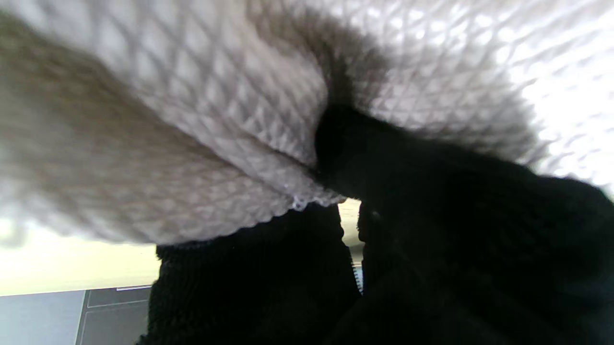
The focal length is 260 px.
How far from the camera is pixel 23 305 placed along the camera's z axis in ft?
1.360

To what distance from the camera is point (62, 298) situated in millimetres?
442

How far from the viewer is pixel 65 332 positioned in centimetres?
43.1

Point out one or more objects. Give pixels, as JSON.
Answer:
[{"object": "cloth", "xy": [193, 144]}]

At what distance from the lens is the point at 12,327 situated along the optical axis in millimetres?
403

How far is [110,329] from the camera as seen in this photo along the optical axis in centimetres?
45.0
